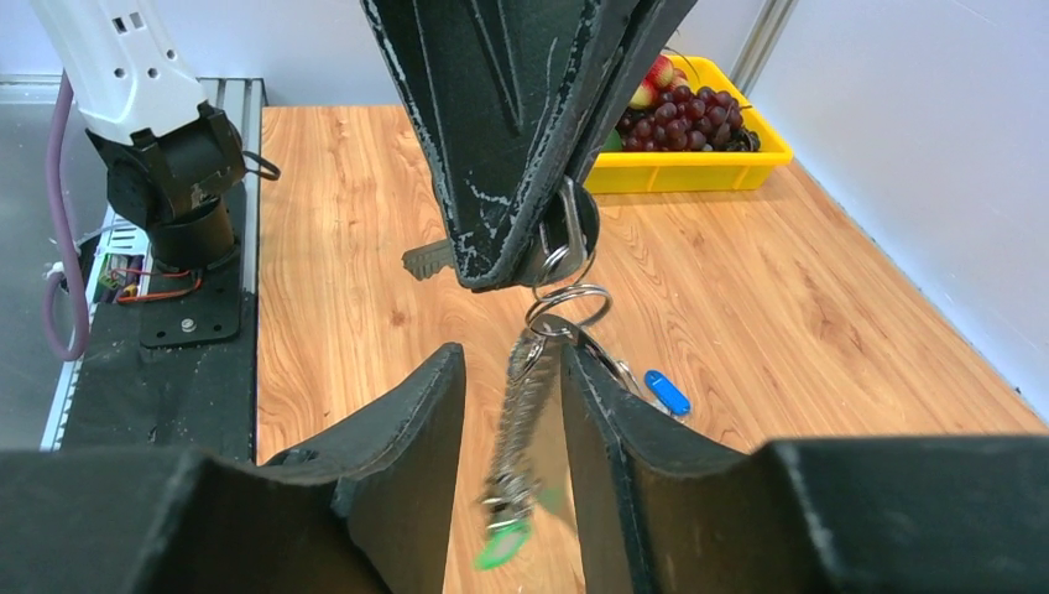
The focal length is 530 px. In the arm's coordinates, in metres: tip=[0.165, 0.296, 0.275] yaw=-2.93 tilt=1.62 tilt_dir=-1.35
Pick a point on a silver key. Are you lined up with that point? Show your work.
Silver key: at (426, 260)
Going straight down, the gripper lands at: (497, 358)
Error right in the picture ≈ -0.022 m
Error up in the picture ≈ 0.011 m
Picture right, in the arm's axes = (cos(yaw), sin(yaw)) = (cos(-2.93), sin(-2.93)) = (-0.978, -0.210)
Picture up, in the arm's axes = (-sin(yaw), cos(yaw)) = (0.210, -0.978)
Move = error right × picture right + error up × picture up = -0.022 × (-0.978, -0.210) + 0.011 × (0.210, -0.978) = (0.024, -0.006) m
Target = tip + move = (0.165, 0.296) + (0.024, -0.006) = (0.189, 0.290) m
Length of the move = √(0.024² + (-0.006)²) = 0.025 m
Lined up (within 0.02 m)? 0.025 ≥ 0.02, so no
